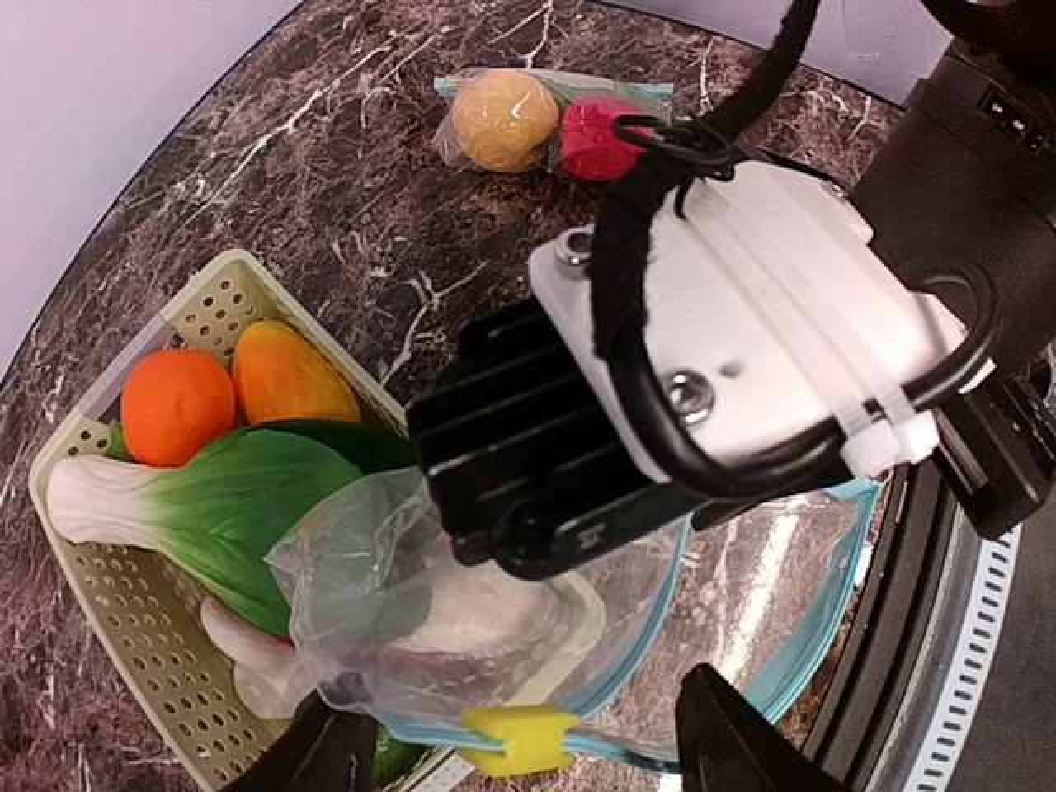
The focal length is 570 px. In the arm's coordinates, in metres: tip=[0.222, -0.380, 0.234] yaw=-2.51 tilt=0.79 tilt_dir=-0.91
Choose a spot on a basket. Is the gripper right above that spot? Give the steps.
Basket: at (141, 603)
Where the gripper would land: (540, 639)
Error right in the image ≈ -0.243 m
Error up in the image ≈ 0.005 m
Image right, in the arm's axes = (cos(yaw), sin(yaw)) = (cos(-2.51), sin(-2.51)) = (-0.807, -0.590)
Image up, in the arm's axes = (-sin(yaw), cos(yaw)) = (0.590, -0.807)
Move = error right × image right + error up × image up = -0.243 × (-0.807, -0.590) + 0.005 × (0.590, -0.807) = (0.199, 0.139) m
Goal = tip + move = (0.222, -0.380) + (0.199, 0.139) = (0.421, -0.241) m
Distance to move = √(0.199² + 0.139²) = 0.243 m
Lined up (within 0.02 m)? 0.243 ≥ 0.02, so no
